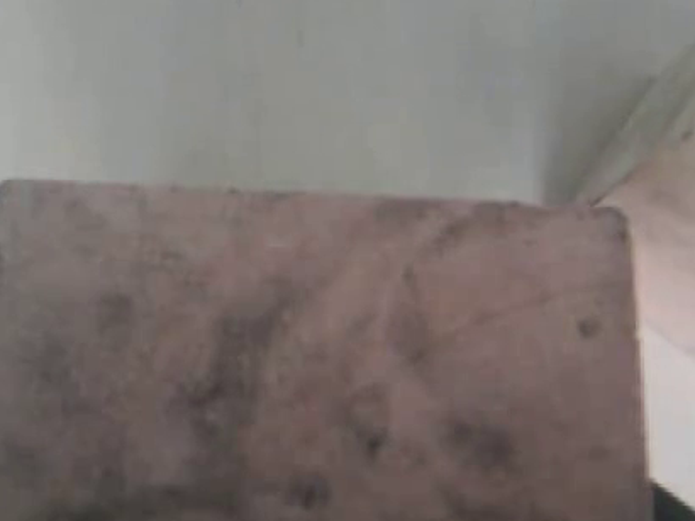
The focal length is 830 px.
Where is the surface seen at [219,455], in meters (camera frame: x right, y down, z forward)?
(-0.013, 0.020, 0.084)

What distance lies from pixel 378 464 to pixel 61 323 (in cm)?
3.6

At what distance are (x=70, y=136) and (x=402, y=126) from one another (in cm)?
7.8

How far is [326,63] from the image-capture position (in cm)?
20.6

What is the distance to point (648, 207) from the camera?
0.540 ft

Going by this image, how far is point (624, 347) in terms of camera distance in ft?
0.302

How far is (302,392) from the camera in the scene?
86 millimetres

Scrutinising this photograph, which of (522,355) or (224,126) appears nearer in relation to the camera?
(522,355)

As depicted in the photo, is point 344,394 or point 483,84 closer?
point 344,394

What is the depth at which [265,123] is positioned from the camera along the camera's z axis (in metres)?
0.199

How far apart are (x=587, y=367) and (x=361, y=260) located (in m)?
0.026

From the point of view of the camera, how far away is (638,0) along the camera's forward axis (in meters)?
0.226

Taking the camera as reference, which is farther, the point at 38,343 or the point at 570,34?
the point at 570,34

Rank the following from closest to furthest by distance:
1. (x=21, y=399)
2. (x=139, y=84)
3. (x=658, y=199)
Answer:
(x=21, y=399), (x=658, y=199), (x=139, y=84)

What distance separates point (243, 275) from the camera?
8.9 cm

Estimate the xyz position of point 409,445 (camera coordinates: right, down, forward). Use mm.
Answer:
(6, 19, 86)

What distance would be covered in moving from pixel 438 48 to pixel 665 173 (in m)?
0.077

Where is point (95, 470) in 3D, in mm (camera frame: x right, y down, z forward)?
(-25, 21, 82)

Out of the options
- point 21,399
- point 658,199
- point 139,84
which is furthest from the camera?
point 139,84

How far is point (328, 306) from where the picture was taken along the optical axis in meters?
0.089

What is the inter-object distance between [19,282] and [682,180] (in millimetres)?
116

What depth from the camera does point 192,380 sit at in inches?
3.36

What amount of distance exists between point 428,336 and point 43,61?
0.466ft
